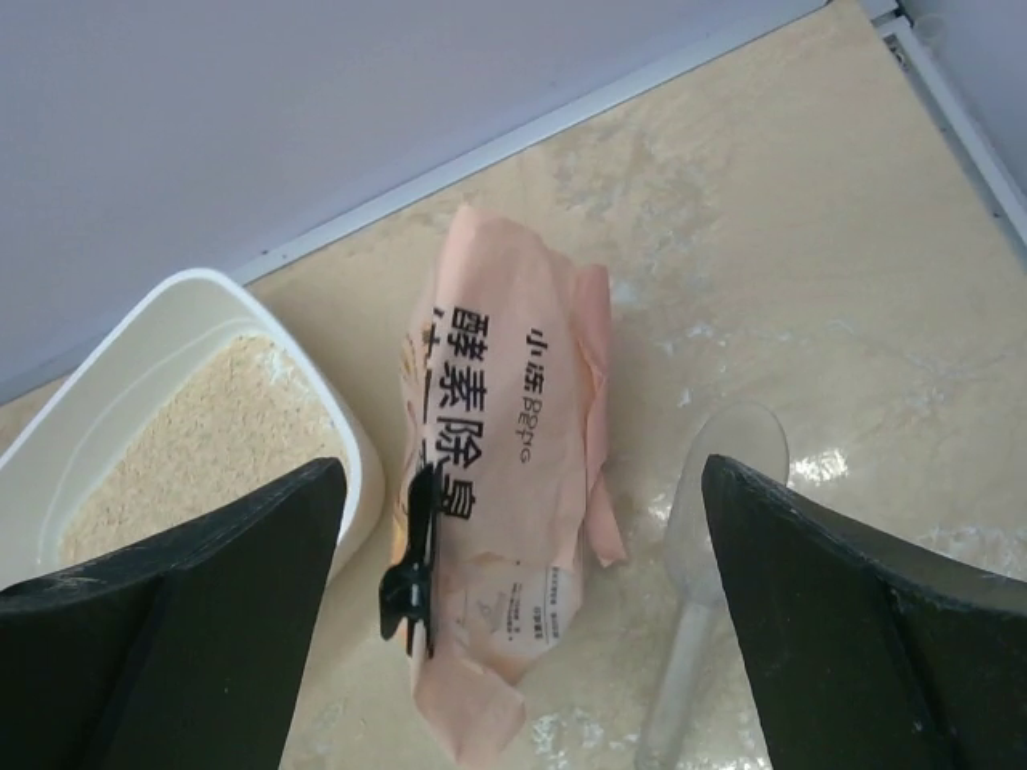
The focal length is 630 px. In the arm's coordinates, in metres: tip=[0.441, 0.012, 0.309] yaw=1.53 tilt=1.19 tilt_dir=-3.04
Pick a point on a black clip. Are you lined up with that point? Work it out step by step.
Black clip: at (408, 581)
Spot straight below the gripper: (672, 542)
Error right in the picture ≈ -0.090 m
Error up in the picture ≈ -0.025 m
Picture right, in the arm's axes = (cos(yaw), sin(yaw)) = (cos(1.53), sin(1.53)) = (0.041, 0.999)
Picture up, in the arm's axes = (-sin(yaw), cos(yaw)) = (-0.999, 0.041)
Move = error right · picture right + error up · picture up = -0.090 · (0.041, 0.999) + (-0.025) · (-0.999, 0.041) = (0.021, -0.091) m
Goal = tip + move = (0.441, 0.012) + (0.021, -0.091) = (0.462, -0.079) m
Length of the move = √(0.021² + (-0.091)²) = 0.093 m
Lined up (within 0.02 m)? 0.093 ≥ 0.02, so no
